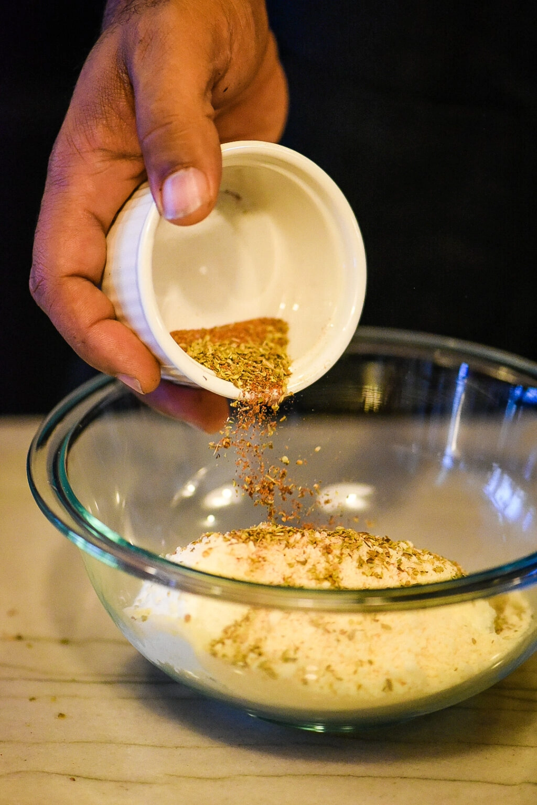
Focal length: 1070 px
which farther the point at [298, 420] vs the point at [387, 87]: the point at [387, 87]
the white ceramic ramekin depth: 393 mm
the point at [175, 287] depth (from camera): 378 mm
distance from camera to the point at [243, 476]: 399 mm
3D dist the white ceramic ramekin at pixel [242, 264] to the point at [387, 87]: 139 mm
